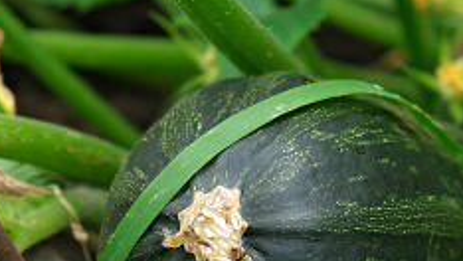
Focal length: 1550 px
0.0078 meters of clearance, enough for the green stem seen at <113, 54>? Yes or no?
No.
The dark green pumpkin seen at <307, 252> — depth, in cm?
It's roughly 53.4 centimeters from the lens.
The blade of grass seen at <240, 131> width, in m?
Just about 0.008 meters.
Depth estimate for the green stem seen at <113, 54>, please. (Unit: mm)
The camera is 791 millimeters from the green stem seen at <113, 54>.
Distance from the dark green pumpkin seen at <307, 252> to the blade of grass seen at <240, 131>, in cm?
Around 4.8 centimeters, point to point.
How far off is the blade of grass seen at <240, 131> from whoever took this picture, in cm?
That's 53.3 centimeters.
